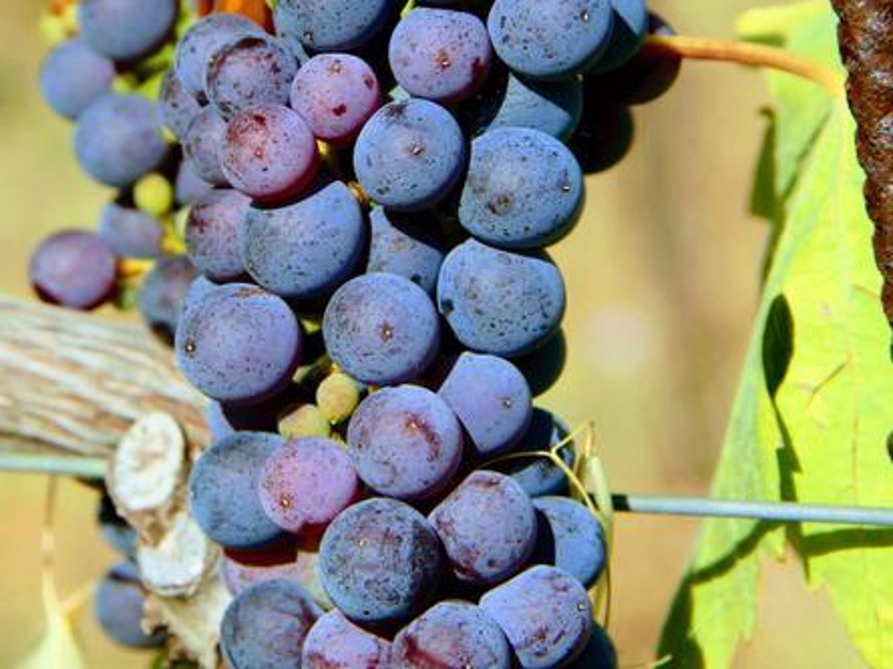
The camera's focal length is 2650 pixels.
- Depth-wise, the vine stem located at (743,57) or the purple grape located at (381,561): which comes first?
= purple grape
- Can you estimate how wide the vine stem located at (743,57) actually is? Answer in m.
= 0.004
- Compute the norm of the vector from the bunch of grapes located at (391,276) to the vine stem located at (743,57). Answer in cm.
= 7.4
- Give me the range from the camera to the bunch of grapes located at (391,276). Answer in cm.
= 34.1
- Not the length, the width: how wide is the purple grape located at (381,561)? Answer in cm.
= 1.6
